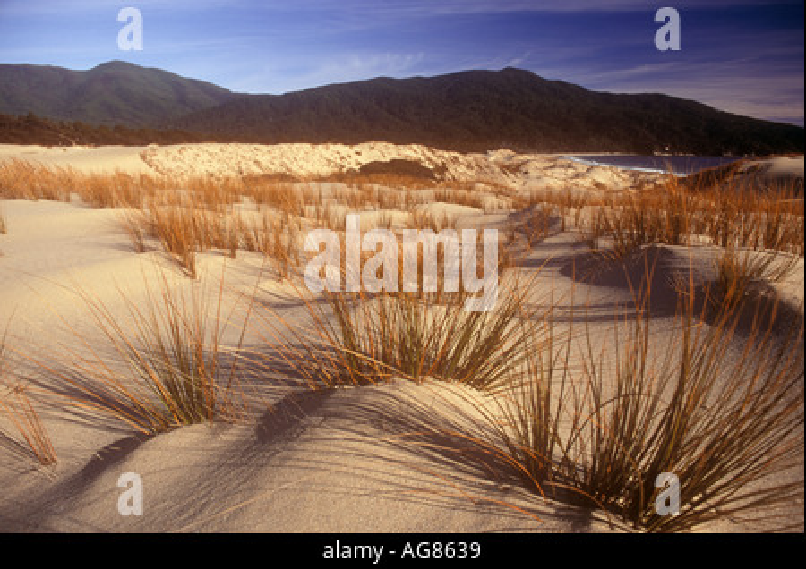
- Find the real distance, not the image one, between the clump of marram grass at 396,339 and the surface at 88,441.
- 3.7 feet
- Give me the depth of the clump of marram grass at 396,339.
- 6.0 feet
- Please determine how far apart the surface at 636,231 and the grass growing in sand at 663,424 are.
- 3.7 feet
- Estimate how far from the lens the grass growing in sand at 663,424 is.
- 5.5 feet
